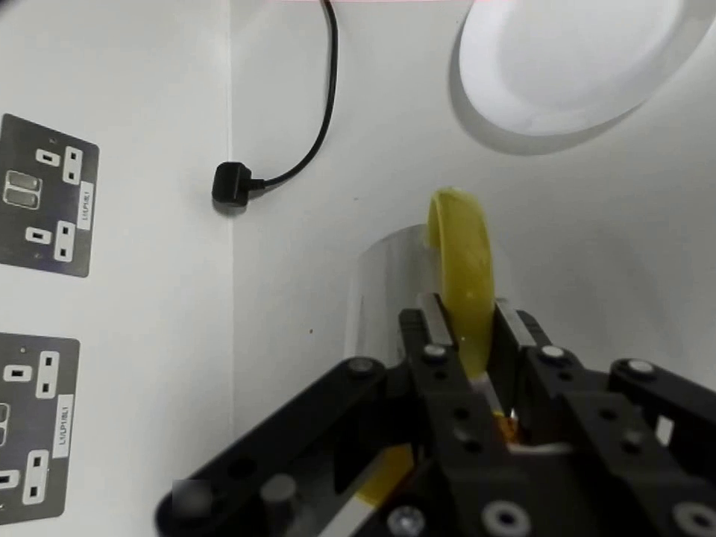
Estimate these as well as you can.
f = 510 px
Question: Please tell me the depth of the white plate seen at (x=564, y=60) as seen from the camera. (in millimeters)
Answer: 391 millimeters

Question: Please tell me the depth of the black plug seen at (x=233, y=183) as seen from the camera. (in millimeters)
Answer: 586 millimeters

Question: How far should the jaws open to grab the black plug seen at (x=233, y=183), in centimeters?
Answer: 4.8 centimeters

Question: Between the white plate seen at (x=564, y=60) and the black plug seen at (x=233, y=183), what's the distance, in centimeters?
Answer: 36.7 centimeters

